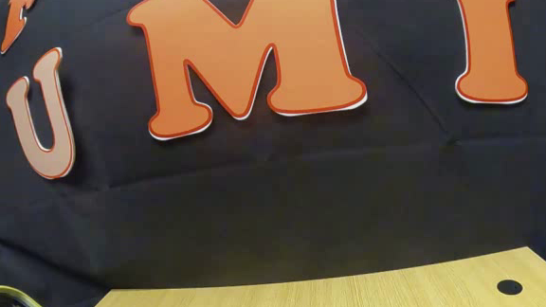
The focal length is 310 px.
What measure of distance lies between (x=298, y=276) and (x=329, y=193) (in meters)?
0.223

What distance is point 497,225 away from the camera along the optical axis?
49.4 cm

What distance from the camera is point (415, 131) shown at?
18.26 inches

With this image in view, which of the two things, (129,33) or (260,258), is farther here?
(260,258)

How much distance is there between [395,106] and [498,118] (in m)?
0.201

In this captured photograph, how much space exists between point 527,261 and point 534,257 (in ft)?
0.115

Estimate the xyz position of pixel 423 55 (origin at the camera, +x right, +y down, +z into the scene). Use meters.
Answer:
(0.228, -0.193, 0.427)

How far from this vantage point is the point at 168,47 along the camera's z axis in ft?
1.512

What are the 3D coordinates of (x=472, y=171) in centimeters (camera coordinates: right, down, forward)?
(35.8, 1.6, 47.0)

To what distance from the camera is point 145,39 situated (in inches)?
18.20

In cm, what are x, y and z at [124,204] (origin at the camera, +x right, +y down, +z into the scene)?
(-30.2, 9.9, 56.0)

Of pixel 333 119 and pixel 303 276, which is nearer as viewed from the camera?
pixel 333 119

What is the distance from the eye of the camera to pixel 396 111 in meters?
0.458

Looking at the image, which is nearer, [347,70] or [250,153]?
[347,70]

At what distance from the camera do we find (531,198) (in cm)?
46.5

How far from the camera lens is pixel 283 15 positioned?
0.430m

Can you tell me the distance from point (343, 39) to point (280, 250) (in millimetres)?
445

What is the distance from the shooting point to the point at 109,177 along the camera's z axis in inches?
21.47

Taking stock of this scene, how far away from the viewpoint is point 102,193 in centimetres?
55.7

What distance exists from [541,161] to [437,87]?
0.295m

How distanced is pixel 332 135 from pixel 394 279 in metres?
0.357
